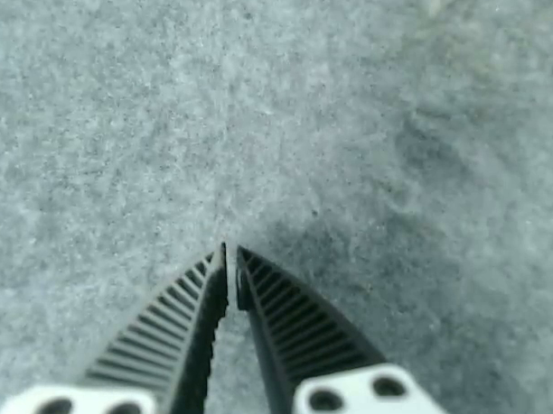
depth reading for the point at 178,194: 6 inches
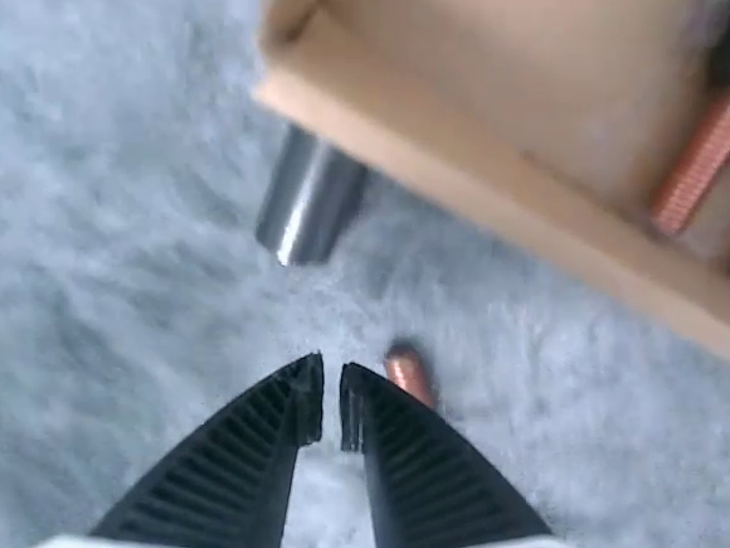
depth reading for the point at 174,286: 6 inches
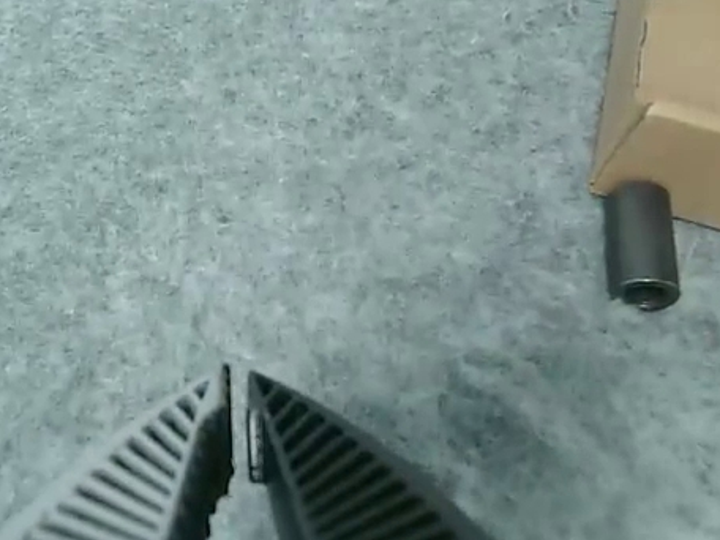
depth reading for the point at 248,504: 7 inches
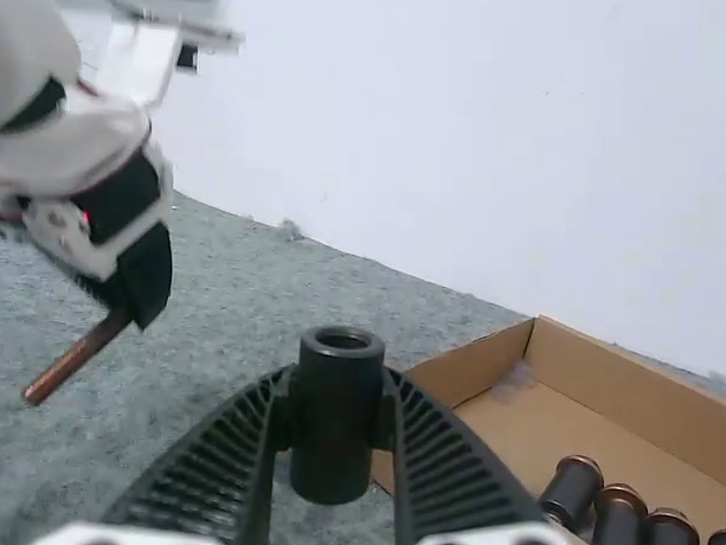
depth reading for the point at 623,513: 9 inches
